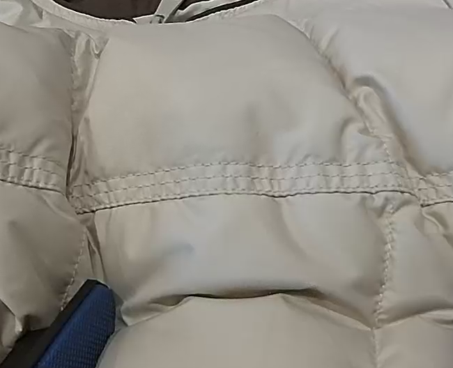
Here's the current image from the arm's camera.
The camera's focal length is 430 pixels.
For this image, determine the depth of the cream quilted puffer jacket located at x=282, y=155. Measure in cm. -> 11.2 cm
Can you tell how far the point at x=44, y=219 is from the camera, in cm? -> 10.8 cm
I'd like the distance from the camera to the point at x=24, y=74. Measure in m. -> 0.118 m
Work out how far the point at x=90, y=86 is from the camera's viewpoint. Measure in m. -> 0.137 m
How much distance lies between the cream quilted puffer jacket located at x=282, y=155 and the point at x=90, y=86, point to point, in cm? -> 7.1 cm
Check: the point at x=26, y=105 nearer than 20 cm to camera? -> yes
